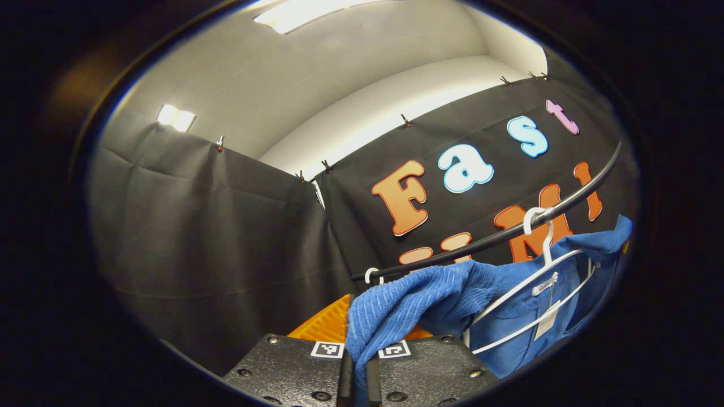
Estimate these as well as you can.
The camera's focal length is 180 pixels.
The straight-line distance between the surface at [458, 216] and the surface at [230, 135] is 268.2 centimeters.
The surface at [458, 216] is at a depth of 65.8 centimeters.
Between the surface at [280, 115] and the surface at [401, 221], the distance is 220.5 centimeters.
The distance from the camera to the surface at [310, 203] is 103.5 centimeters.
Of the pair the surface at [302, 112] and the surface at [457, 115], the one farther out is the surface at [302, 112].
